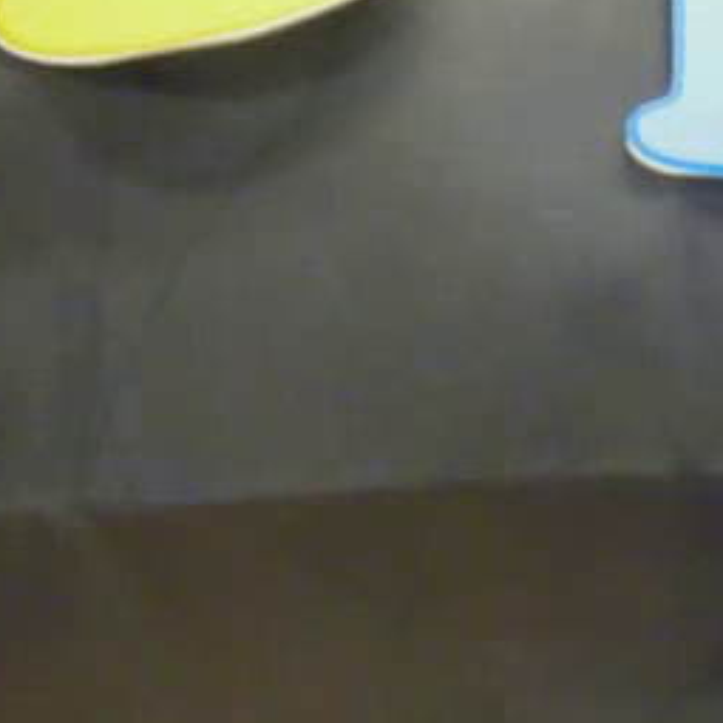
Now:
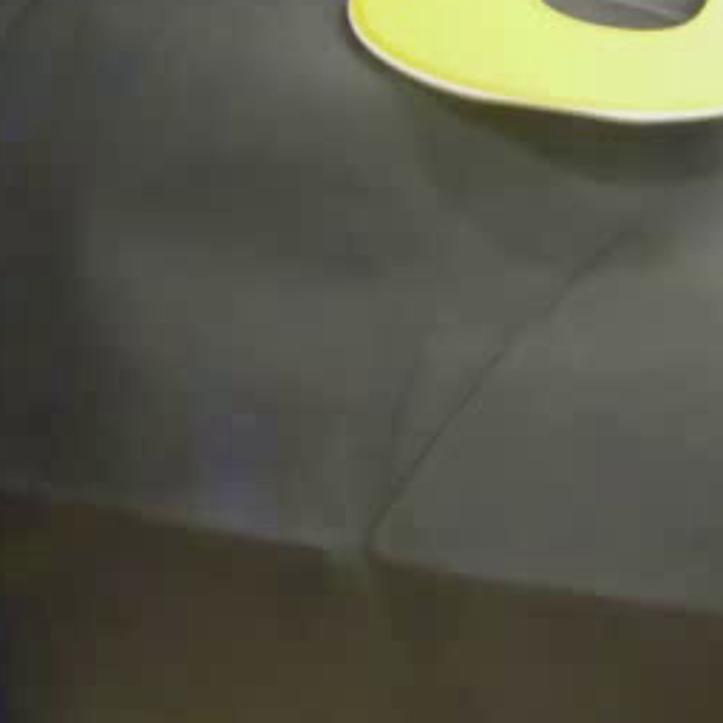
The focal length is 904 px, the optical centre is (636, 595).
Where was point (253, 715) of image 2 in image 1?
[46, 684]
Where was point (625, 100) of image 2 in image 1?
[245, 19]
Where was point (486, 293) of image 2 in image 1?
[144, 233]
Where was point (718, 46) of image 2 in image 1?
out of view
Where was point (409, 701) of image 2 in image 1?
[168, 640]
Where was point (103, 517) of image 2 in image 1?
out of view
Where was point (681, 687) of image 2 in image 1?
[416, 572]
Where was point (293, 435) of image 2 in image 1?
[7, 414]
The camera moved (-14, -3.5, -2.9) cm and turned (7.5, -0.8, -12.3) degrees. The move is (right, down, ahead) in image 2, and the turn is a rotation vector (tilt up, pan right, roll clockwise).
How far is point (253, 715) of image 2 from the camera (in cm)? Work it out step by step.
Same point in image 1: (46, 684)
Lens distortion: too large to triangulate
Estimated depth ≈ 49.0 cm
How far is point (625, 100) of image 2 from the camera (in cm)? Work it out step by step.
Same point in image 1: (245, 19)
Lens distortion: too large to triangulate
Estimated depth ≈ 47.9 cm
